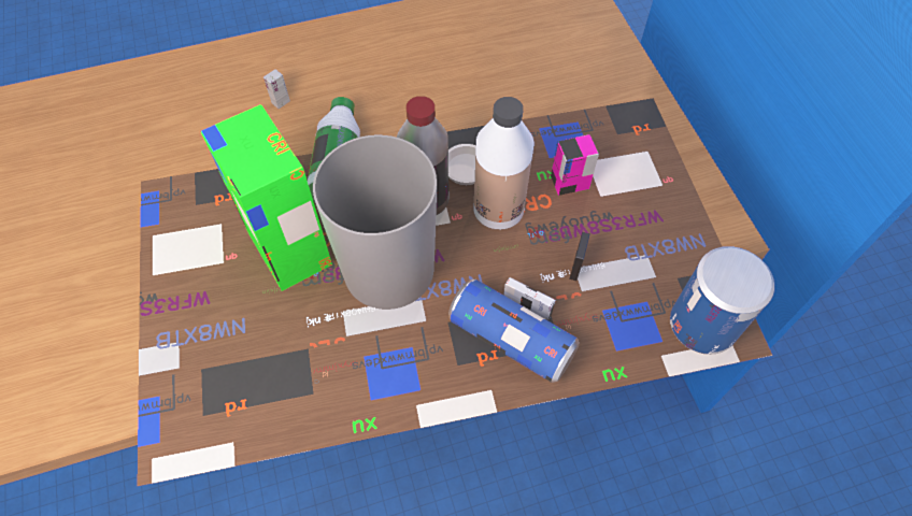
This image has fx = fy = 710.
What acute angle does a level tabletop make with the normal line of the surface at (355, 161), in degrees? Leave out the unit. 2
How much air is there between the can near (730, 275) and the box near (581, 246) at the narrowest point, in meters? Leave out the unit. 0.108
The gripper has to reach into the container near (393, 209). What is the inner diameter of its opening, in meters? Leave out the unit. 0.113
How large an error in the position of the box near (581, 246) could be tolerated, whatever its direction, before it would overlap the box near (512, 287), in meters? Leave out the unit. 0.051
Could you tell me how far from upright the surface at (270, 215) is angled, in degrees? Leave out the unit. 0
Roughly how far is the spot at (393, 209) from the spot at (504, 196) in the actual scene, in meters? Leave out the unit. 0.127
